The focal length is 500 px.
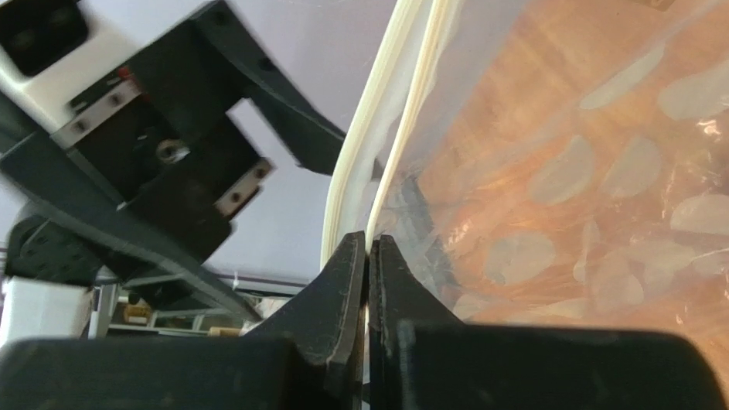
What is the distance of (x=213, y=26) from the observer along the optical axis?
24.6 centimetres

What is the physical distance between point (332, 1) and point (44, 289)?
427mm

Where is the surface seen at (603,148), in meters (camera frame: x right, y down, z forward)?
(0.200, -0.047, 0.413)

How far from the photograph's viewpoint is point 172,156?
254mm

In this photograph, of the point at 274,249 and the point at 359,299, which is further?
the point at 274,249

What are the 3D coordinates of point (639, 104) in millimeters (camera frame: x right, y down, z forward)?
(222, -81, 395)

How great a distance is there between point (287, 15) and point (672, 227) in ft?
1.524

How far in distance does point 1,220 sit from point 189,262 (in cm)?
71.1

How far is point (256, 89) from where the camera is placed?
25.3 centimetres

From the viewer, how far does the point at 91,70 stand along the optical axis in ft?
0.750

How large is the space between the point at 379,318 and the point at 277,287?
0.840 meters

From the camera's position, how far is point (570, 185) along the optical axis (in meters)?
0.428

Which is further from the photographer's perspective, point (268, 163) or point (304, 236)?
point (304, 236)

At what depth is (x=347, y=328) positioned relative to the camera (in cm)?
8.2

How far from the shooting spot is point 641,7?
16.22 inches

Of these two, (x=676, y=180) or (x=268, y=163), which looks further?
(x=676, y=180)

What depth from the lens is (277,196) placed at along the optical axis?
2.573 ft
